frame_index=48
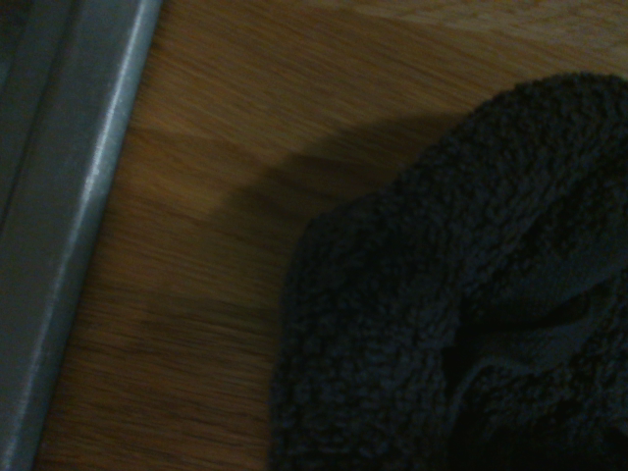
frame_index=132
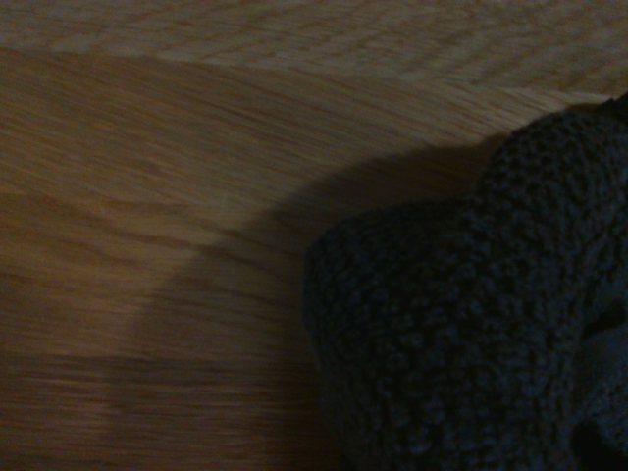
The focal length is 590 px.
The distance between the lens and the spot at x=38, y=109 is 19.7 centimeters.
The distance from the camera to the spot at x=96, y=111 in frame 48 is 18.2 centimeters.
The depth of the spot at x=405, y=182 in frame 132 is 20.5 centimeters.
